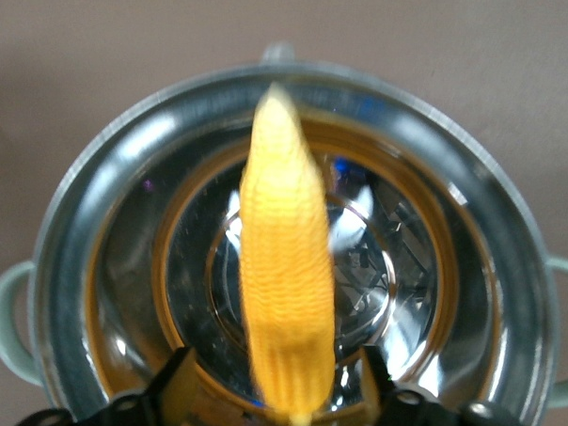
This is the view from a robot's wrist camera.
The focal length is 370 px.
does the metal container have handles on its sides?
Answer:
Yes, there's a pale handle on each side.
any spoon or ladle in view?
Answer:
No, none visible.
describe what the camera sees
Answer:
A yellow ear of corn is held by the gripper above a shiny metal pot or bowl on a plain brownish-grey surface.
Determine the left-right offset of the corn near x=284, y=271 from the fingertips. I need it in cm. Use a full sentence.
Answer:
The TCP must translate sideways to align with the corn near x=284, y=271, by 0.2cm right.
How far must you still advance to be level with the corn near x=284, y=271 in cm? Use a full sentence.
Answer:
The approach-axis offset between the TCP and the corn near x=284, y=271 is 0.7cm.
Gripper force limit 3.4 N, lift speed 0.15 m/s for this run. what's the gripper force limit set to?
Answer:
The gripper force limit is 3.4 N.
